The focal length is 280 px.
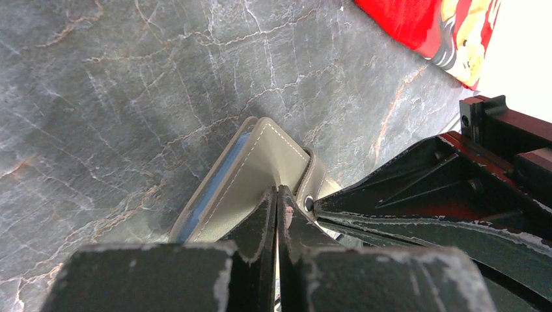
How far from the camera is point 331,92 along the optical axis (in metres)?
0.194

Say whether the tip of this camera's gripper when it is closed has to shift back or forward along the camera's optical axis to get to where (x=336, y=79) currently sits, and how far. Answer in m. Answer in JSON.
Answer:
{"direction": "forward", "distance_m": 0.045}

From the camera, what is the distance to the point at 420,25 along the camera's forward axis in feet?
0.792

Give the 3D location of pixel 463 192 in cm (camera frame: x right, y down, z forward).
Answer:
(8.6, 1.7, 13.1)

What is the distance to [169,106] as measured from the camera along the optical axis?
0.117 m

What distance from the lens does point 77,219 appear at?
0.344 feet

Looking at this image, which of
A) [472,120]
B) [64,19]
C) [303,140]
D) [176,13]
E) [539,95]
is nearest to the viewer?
[64,19]

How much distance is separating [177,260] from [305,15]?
0.156 meters

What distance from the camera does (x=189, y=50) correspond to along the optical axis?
116mm

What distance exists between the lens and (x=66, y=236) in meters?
0.104

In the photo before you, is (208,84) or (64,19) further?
(208,84)

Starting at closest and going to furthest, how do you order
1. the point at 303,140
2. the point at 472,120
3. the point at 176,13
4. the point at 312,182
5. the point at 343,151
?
1. the point at 176,13
2. the point at 472,120
3. the point at 312,182
4. the point at 303,140
5. the point at 343,151

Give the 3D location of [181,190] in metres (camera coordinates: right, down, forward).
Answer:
(-0.047, 0.016, 0.133)

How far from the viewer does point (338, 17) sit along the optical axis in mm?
177

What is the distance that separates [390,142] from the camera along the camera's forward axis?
29.1 cm

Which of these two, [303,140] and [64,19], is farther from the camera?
[303,140]

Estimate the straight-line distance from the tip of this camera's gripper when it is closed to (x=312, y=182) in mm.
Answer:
27

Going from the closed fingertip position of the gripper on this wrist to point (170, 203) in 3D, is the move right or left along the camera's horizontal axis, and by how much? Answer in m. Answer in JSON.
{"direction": "left", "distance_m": 0.049}

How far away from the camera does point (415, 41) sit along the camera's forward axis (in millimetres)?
242

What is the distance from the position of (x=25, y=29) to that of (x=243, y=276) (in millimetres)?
96

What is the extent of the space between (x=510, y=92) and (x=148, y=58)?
1.996 feet

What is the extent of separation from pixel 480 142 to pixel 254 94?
0.115m

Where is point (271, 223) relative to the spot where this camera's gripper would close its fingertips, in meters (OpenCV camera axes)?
(-0.001, 0.004, -0.056)

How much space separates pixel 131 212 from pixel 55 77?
0.191 feet

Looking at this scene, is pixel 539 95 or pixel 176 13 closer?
pixel 176 13

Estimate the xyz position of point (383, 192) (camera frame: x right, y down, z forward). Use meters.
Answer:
(0.056, 0.019, 0.152)

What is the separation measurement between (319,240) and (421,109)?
0.999ft
